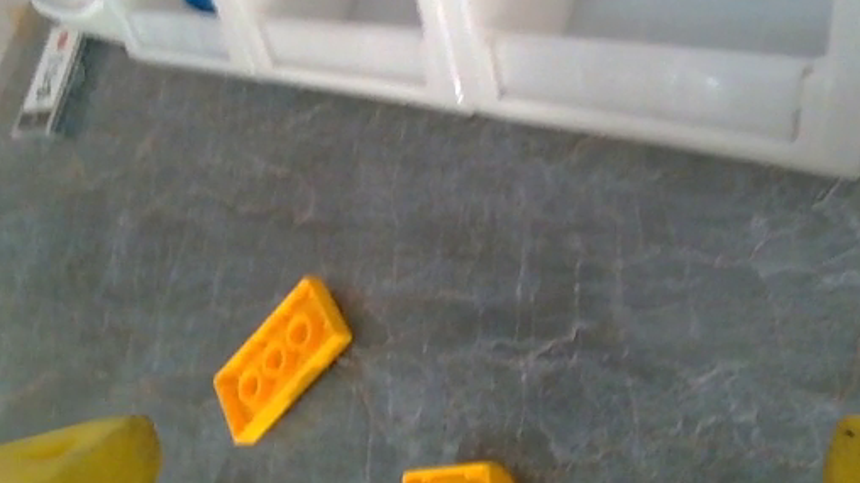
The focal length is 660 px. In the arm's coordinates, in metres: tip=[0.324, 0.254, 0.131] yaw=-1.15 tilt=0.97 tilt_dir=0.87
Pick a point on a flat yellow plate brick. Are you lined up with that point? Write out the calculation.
Flat yellow plate brick: pixel (281, 358)
Spot straight below the gripper: (711, 455)
Gap right in the image ≈ -0.167 m
Gap up in the image ≈ 0.040 m
Image right, in the arm's axes = (cos(yaw), sin(yaw)) = (cos(-1.15), sin(-1.15)) = (0.408, -0.913)
Image up, in the arm's axes = (-sin(yaw), cos(yaw)) = (0.913, 0.408)
Move = gap right * image right + gap up * image up = -0.167 * (0.408, -0.913) + 0.040 * (0.913, 0.408) = (-0.032, 0.169) m
Target = tip + move = (0.324, 0.254) + (-0.032, 0.169) = (0.292, 0.423) m
Distance to move = sqrt((-0.032)^2 + 0.169^2) = 0.172 m
Lined up (within 0.02 m)? 0.172 >= 0.02, so no
